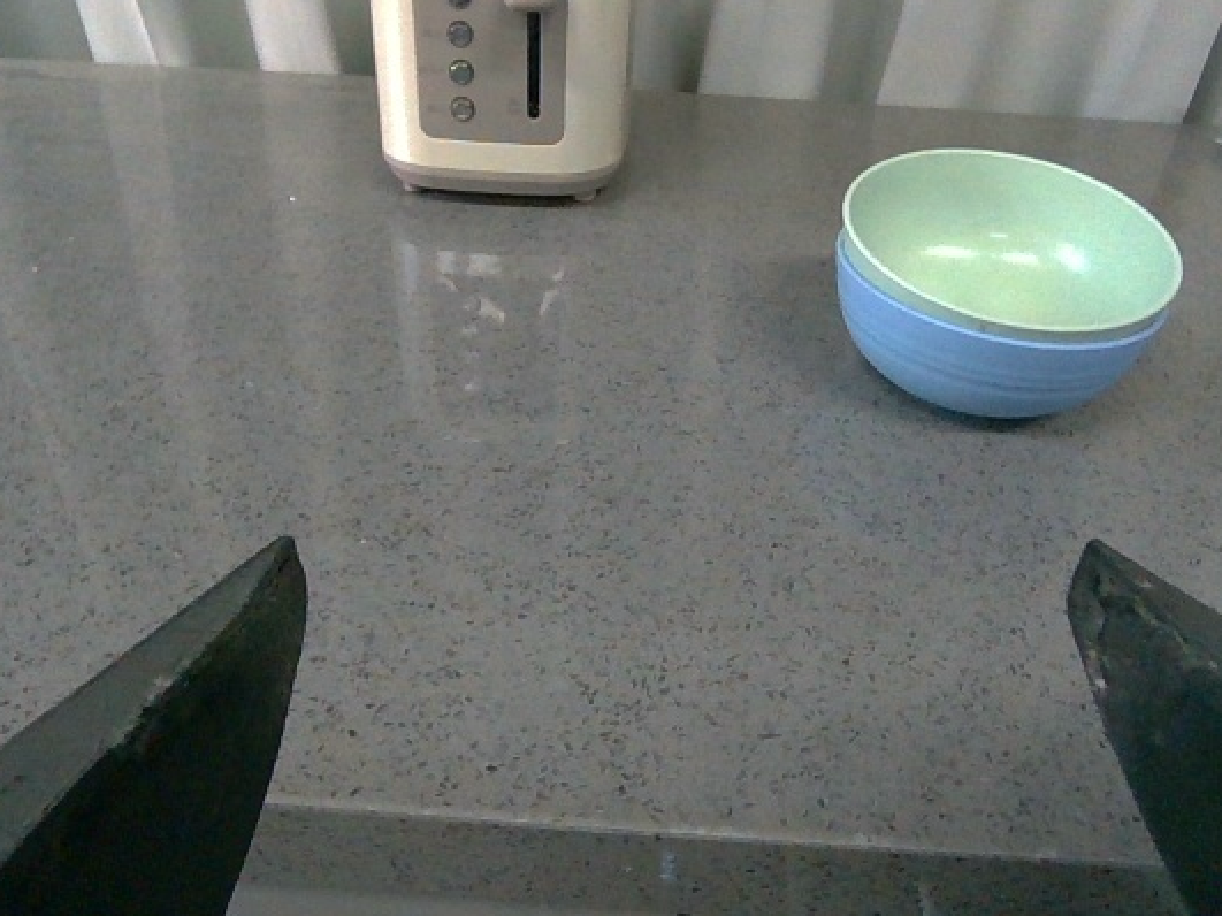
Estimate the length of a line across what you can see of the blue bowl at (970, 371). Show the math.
Actual span: about 10.9 cm
Opposite edges: (842, 315), (1123, 375)
Span in the image = sqrt((1123 - 842)^2 + (375 - 315)^2) = 287 px
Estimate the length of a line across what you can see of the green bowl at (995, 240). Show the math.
Actual span: about 13.2 cm
Opposite edges: (842, 211), (1178, 278)
Span in the image = sqrt((1178 - 842)^2 + (278 - 211)^2) = 343 px
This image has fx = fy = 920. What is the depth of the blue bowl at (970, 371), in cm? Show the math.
Depth = focal length * actual span / span in the image = 920 * 10.9 / 287 = 34.9 cm
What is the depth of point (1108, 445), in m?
0.38
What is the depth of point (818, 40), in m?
0.77
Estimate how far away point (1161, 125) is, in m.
0.77
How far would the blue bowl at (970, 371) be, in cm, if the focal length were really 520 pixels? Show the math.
Depth = focal length * actual span / span in the image = 520 * 10.9 / 287 = 19.7 cm
